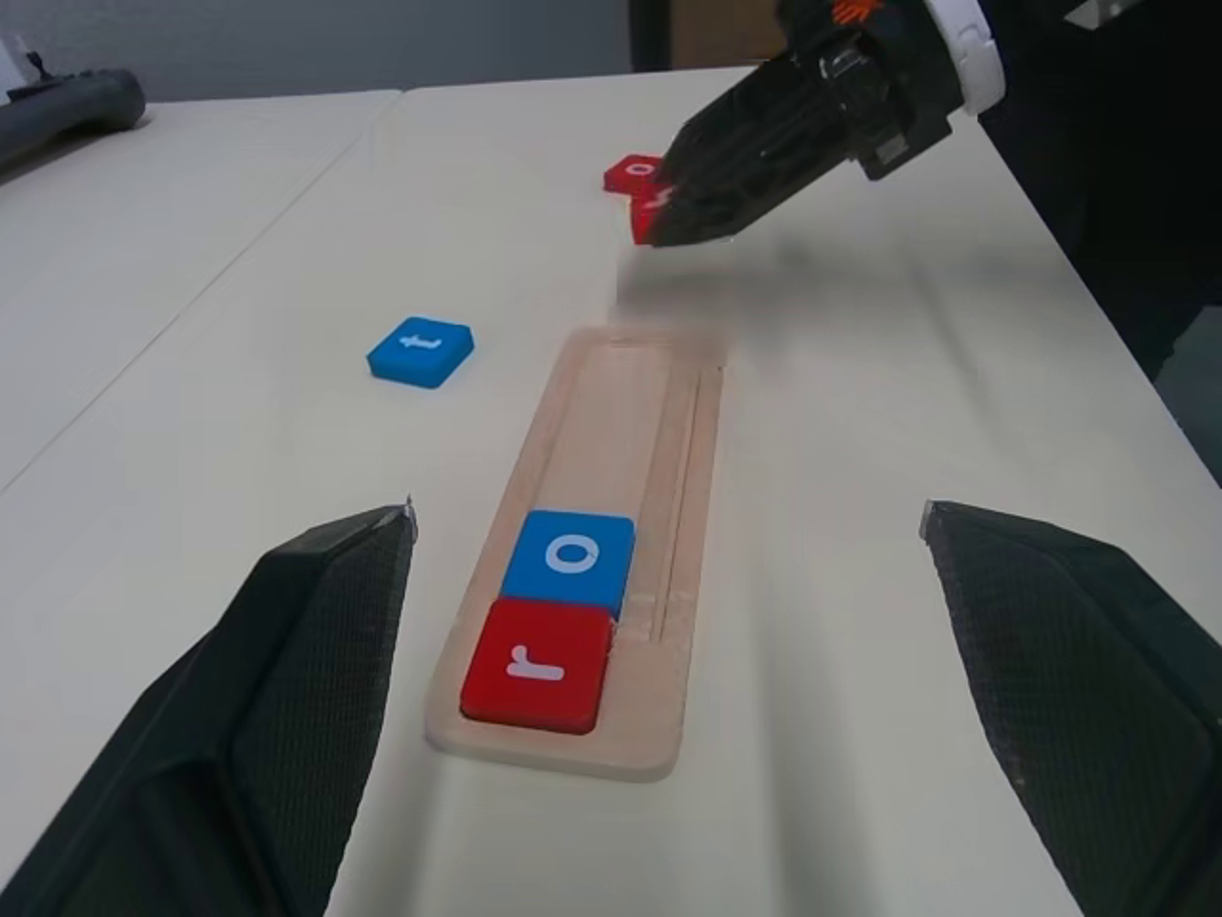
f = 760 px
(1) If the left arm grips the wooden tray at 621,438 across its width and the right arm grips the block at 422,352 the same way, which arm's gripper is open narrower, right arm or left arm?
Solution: right arm
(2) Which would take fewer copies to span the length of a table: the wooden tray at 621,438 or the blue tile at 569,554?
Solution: the wooden tray
